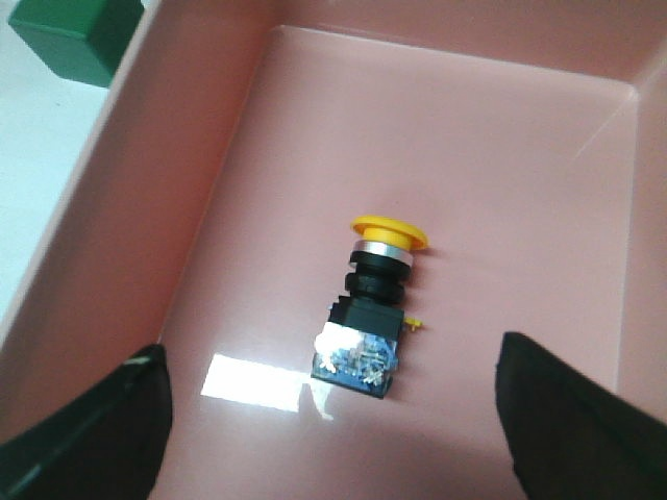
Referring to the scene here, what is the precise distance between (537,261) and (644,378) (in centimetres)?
6.9

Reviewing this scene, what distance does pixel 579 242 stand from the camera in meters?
0.262

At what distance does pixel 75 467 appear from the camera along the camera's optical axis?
2.92 inches

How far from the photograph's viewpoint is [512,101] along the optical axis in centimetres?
29.0

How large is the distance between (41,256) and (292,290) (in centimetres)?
12.0

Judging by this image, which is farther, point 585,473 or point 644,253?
point 644,253

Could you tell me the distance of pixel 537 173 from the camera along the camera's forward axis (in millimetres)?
275

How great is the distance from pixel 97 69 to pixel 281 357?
0.632 ft

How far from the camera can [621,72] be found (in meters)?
0.286

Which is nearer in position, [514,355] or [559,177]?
[514,355]

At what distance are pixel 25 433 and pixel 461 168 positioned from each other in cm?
24.1

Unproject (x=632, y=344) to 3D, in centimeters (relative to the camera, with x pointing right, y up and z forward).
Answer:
(13.6, -4.8, 23.4)

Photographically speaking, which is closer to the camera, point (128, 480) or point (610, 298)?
point (128, 480)

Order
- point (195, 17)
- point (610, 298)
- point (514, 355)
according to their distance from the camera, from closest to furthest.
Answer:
point (514, 355) → point (195, 17) → point (610, 298)

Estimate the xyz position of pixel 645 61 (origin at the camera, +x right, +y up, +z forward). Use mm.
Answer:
(167, 93, 274)

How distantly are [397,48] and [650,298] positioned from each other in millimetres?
189

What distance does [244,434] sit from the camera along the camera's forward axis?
24.0cm

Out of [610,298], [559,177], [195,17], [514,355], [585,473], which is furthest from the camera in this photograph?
[559,177]

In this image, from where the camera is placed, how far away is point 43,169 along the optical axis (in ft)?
0.966

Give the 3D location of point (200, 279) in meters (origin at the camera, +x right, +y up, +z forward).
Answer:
(-0.067, -0.021, 0.265)

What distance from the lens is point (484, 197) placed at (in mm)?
273

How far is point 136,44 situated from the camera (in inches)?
7.76

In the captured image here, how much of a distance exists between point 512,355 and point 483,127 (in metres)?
0.206
